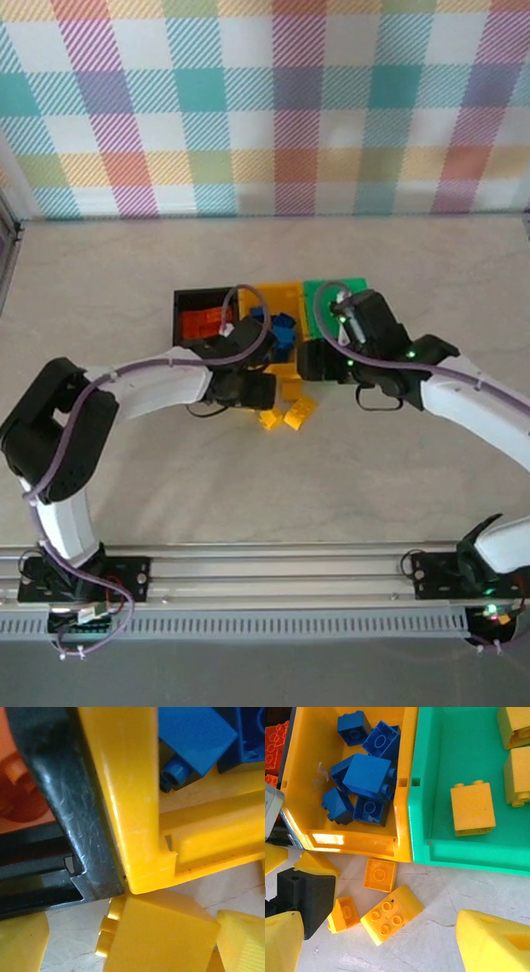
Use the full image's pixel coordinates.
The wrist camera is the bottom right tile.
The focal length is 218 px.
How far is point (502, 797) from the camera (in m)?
0.20
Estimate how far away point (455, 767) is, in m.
0.22
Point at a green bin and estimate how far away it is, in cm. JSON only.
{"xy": [477, 859], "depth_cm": 17.4}
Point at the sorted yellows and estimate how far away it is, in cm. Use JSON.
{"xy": [472, 809], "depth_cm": 18.1}
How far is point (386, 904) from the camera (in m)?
0.21
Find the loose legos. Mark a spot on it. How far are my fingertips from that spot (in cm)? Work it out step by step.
Where the fingertips would meet: at (378, 921), depth ≈ 9.3 cm
Loose legos: at (391, 914), depth ≈ 20.9 cm
Ahead = object depth − fingertip depth = 20.9 − 9.3 = 11.6 cm
Right of the fingertips ≈ 1.5 cm
Down from the fingertips ≈ 3.6 cm
Straight-line distance = √(ahead² + right² + down²) = √(11.6² + 1.5² + 3.6²) = 12.2 cm
